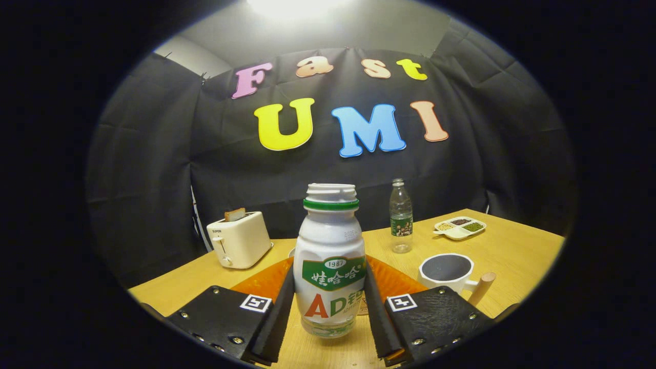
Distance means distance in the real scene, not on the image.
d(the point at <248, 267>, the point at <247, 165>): 59.0 centimetres
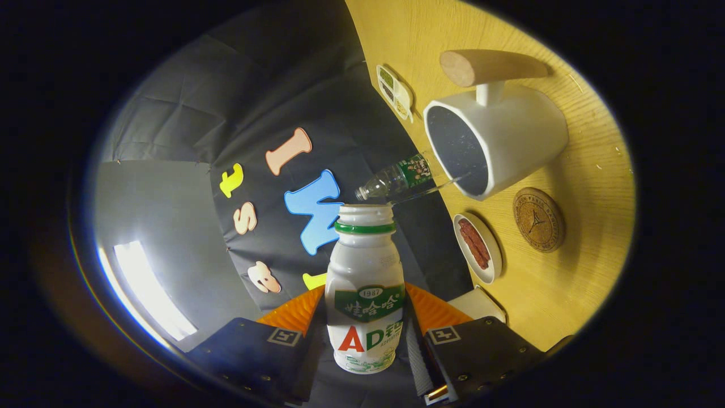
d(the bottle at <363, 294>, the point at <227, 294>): 178.4 centimetres
